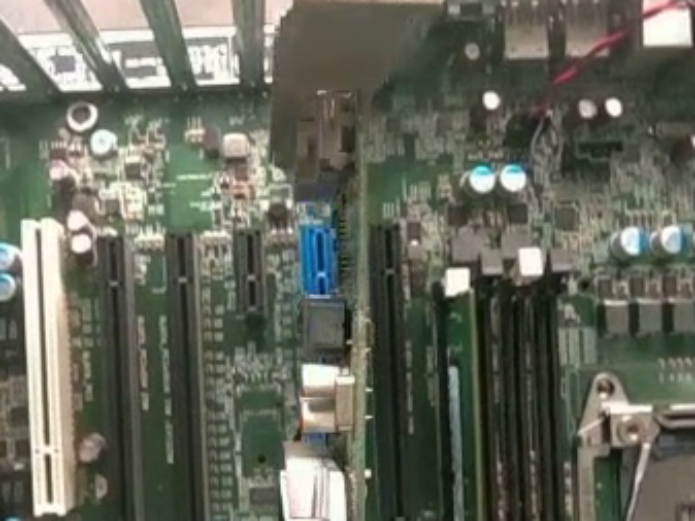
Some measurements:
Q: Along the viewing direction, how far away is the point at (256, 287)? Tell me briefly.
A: 9 inches from the camera.
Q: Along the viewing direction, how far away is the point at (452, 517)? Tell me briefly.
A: 10 inches from the camera.
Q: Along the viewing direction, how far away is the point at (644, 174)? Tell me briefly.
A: 10 inches from the camera.
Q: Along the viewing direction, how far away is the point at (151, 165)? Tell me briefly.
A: 10 inches from the camera.
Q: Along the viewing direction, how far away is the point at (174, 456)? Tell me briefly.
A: 9 inches from the camera.
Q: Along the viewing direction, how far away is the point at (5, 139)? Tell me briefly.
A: 10 inches from the camera.
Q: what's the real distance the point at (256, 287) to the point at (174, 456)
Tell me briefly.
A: Around 2 inches.
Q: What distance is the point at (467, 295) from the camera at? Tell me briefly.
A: Somewhere near 9 inches.
